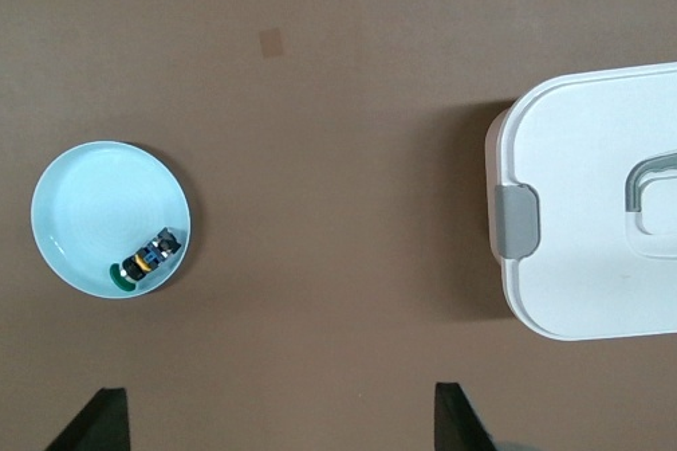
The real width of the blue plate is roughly 7.3 inches.
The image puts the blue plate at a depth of 23.8 inches.
